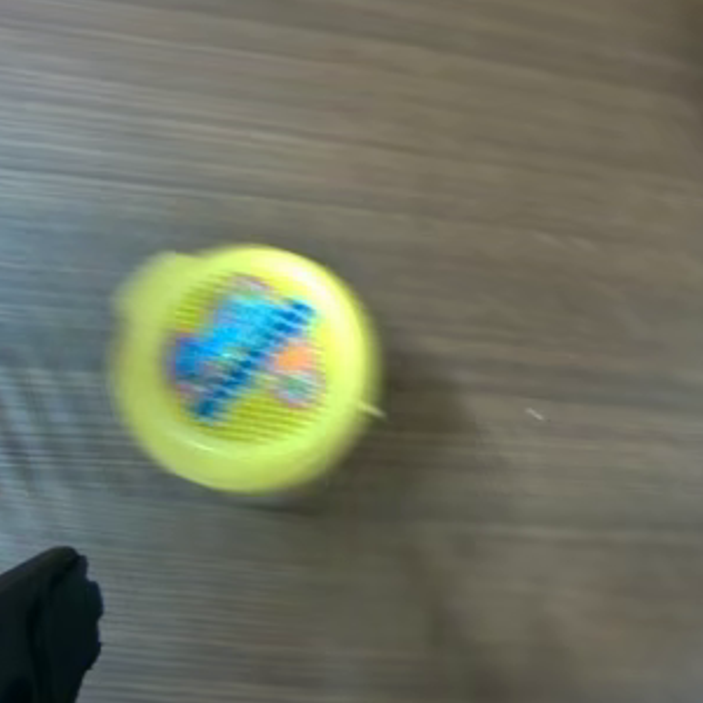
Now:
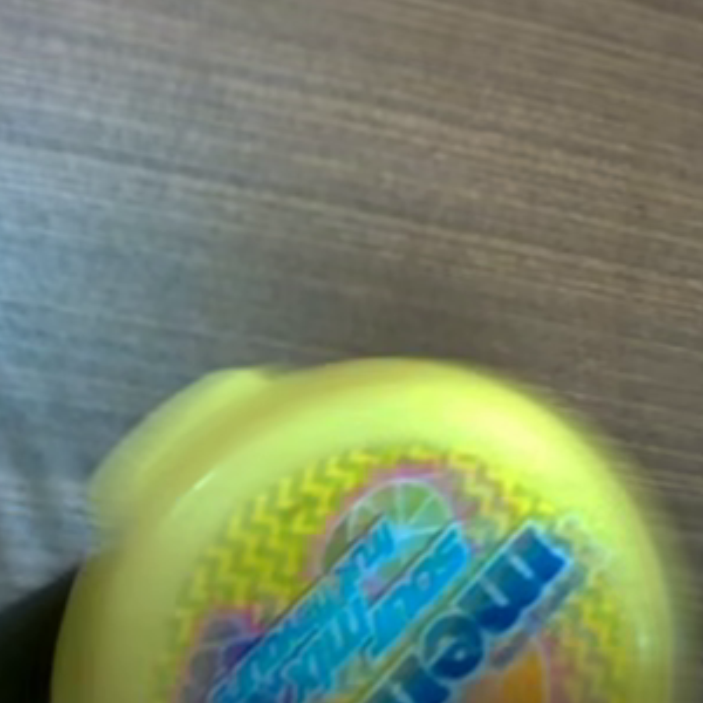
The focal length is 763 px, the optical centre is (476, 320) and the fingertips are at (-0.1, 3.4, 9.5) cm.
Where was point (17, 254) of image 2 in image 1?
[33, 240]
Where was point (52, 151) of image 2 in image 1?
[46, 173]
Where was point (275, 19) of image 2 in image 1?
[180, 78]
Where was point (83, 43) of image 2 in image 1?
[55, 103]
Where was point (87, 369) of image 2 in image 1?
[87, 305]
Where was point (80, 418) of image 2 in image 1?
[85, 335]
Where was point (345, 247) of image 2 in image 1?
[241, 220]
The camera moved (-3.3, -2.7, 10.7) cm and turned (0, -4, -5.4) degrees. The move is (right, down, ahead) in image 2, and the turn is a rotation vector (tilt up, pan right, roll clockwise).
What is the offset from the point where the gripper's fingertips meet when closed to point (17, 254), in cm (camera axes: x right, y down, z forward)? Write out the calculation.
In image 1: (33, 240)
Lens distortion: small
Corrected for the turn = (33, 240) rotated by (0, 4, 5.4) degrees = (110, 206)
Parallax in x = 110 − 17 = 93 px
Pixels from centre = 110 − 476 = -366 px
Depth = (focal length × move right − pixels from centre × move ahead) ÷ parallax = (763 × (-3.3) − (-366) × 10.7) ÷ 93 = (-2517.9 − (-3916.2)) ÷ 93 = 1398.3 ÷ 93 = 15.0 cm
Right of the camera = (x − centre x) × depth ÷ focal length = (17 − 476) × 15.0 ÷ 763 = -9.0 cm
Down from the camera = (y − centre y) × depth ÷ focal length = (254 − 320) × 15.0 ÷ 763 = -1.3 cm
From the fingertips = (right, down, depth) − fingertips = (-9.0, -1.3, 15.0) − (-0.1, 3.4, 9.5) = (-8.9, -4.7, 5.5) cm
Between the fingers? no
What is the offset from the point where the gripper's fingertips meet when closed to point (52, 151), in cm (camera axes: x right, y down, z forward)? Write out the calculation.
In image 1: (46, 173)
Lens distortion: small
Corrected for the turn = (46, 173) rotated by (0, 4, 5.4) degrees = (128, 142)
Parallax in x = 128 − 52 = 76 px
Pixels from centre = 128 − 476 = -348 px
Depth = (focal length × move right − pixels from centre × move ahead) ÷ parallax = (763 × (-3.3) − (-348) × 10.7) ÷ 76 = (-2517.9 − (-3723.6)) ÷ 76 = 1205.7 ÷ 76 = 15.9 cm
Right of the camera ≈ -9.0 cm
Down from the camera ≈ -3.6 cm
From the fingertips = (right, down, depth) − fingertips = (-9.0, -3.6, 15.9) − (-0.1, 3.4, 9.5) = (-8.9, -7.0, 6.4) cm
Between the fingers? no
